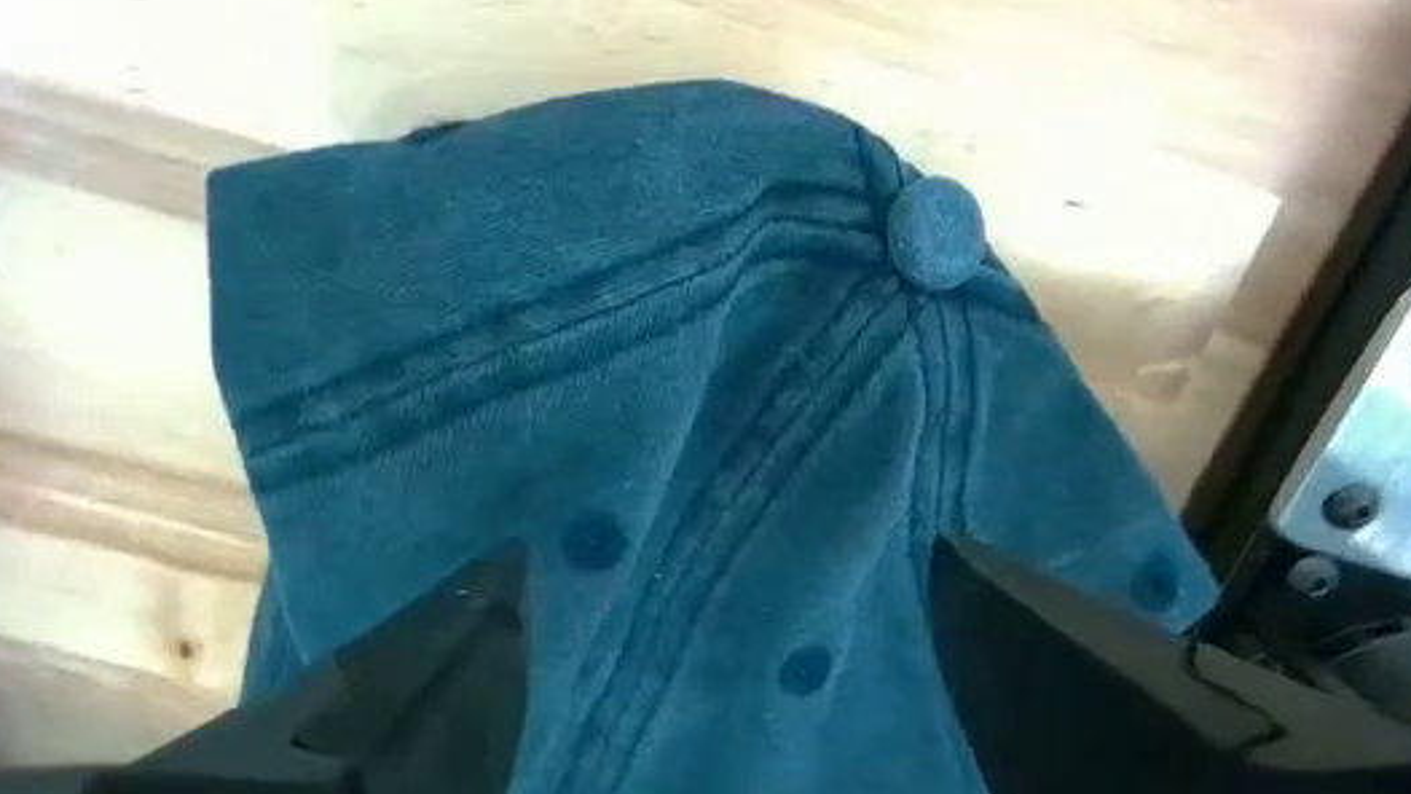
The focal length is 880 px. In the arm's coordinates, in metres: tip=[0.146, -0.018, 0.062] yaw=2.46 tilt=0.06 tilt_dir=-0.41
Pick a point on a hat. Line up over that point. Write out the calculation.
Hat: pixel (653, 468)
Spot straight below the gripper: (749, 468)
Error right in the picture ≈ -0.015 m
Error up in the picture ≈ 0.002 m
Picture right, in the arm's axes = (cos(yaw), sin(yaw)) = (cos(2.46), sin(2.46)) = (-0.777, 0.630)
Picture up, in the arm's axes = (-sin(yaw), cos(yaw)) = (-0.630, -0.777)
Move = error right × picture right + error up × picture up = -0.015 × (-0.777, 0.630) + 0.002 × (-0.630, -0.777) = (0.010, -0.011) m
Goal = tip + move = (0.146, -0.018) + (0.010, -0.011) = (0.156, -0.029) m
Length of the move = √(0.010² + (-0.011)²) = 0.015 m
Lined up already (within 0.02 m)? 0.015 < 0.02, so yes
